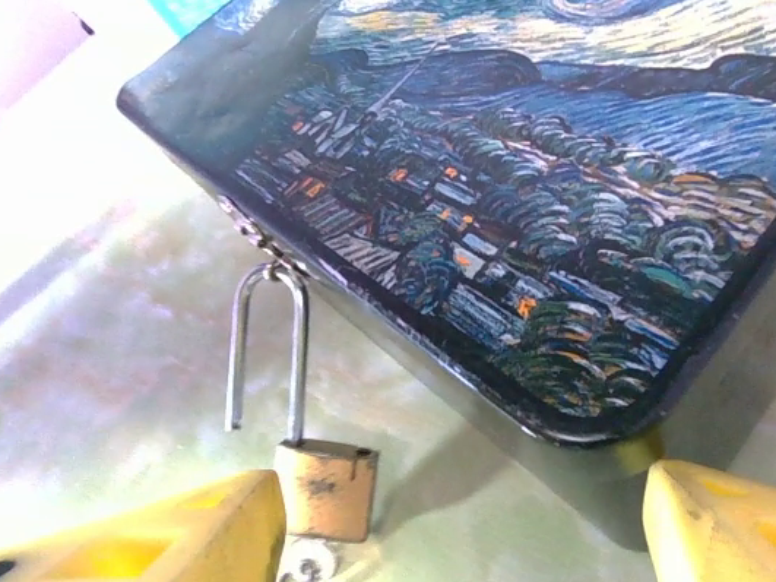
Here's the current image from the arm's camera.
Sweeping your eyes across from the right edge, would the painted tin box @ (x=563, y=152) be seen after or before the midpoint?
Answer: before
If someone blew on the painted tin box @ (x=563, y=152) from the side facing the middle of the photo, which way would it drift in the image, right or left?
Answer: right
